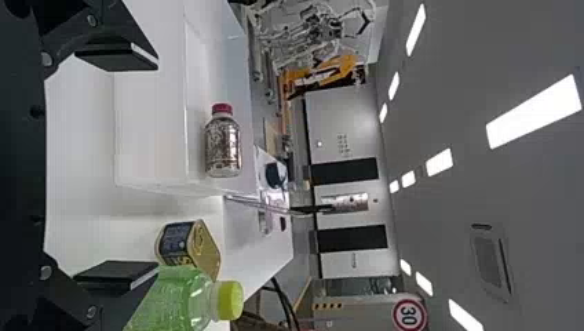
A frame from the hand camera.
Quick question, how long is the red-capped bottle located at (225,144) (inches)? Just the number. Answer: 5.3
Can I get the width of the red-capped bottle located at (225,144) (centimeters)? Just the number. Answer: 5.8
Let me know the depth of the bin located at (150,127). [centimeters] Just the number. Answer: 32.4
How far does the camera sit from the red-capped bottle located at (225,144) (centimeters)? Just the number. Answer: 50.7
